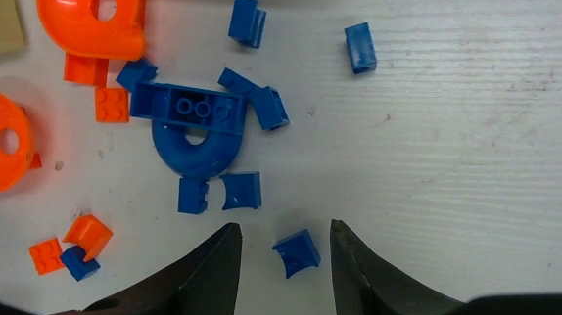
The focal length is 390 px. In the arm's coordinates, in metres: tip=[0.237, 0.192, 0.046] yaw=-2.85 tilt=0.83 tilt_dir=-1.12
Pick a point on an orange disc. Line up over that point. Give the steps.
Orange disc: at (4, 167)
Spot straight below the gripper: (297, 219)
Error right in the picture ≈ -0.140 m
Error up in the picture ≈ 0.024 m
Picture right, in the arm's axes = (cos(yaw), sin(yaw)) = (cos(-2.85), sin(-2.85)) = (-0.958, -0.287)
Picture up, in the arm's axes = (-sin(yaw), cos(yaw)) = (0.287, -0.958)
Move = error right × picture right + error up × picture up = -0.140 × (-0.958, -0.287) + 0.024 × (0.287, -0.958) = (0.141, 0.017) m
New position = tip + move = (0.237, 0.192) + (0.141, 0.017) = (0.378, 0.209) m
Distance to move = √(0.141² + 0.017²) = 0.142 m
Already lined up (within 0.02 m)? 0.142 ≥ 0.02, so no
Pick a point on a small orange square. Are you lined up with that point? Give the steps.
Small orange square: at (111, 99)
Spot straight below the gripper: (297, 219)
Error right in the picture ≈ -0.087 m
Error up in the picture ≈ 0.055 m
Picture right, in the arm's axes = (cos(yaw), sin(yaw)) = (cos(-2.85), sin(-2.85)) = (-0.958, -0.287)
Picture up, in the arm's axes = (-sin(yaw), cos(yaw)) = (0.287, -0.958)
Move = error right × picture right + error up × picture up = -0.087 × (-0.958, -0.287) + 0.055 × (0.287, -0.958) = (0.099, -0.028) m
New position = tip + move = (0.237, 0.192) + (0.099, -0.028) = (0.336, 0.164) m
Distance to move = √(0.099² + (-0.028)²) = 0.103 m
Lined up (within 0.02 m)? 0.103 ≥ 0.02, so no
